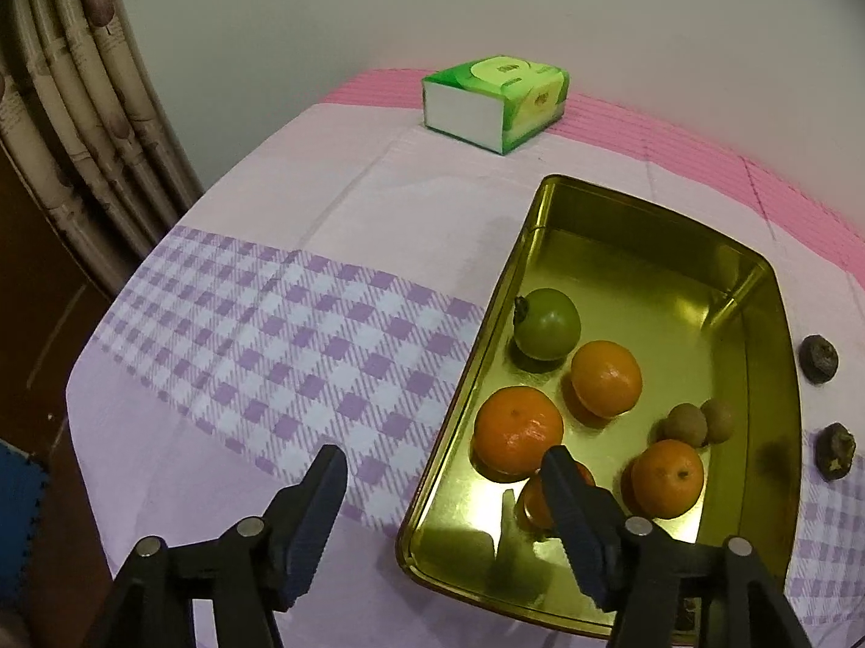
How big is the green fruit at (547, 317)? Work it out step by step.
True span ≈ 3.7 cm
Edge pixels: (547, 288), (547, 360)
Apparent span = 360 − 288 = 72 px
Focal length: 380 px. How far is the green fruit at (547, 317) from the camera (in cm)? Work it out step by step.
Distance = focal length × true span / apparent span = 380 × 3.7 / 72 = 19.5 cm
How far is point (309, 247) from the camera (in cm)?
25.4
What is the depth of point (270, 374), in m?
0.205
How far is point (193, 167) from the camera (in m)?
0.818
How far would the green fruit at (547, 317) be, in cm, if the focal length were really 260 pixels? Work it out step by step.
Distance = focal length × true span / apparent span = 260 × 3.7 / 72 = 13.4 cm
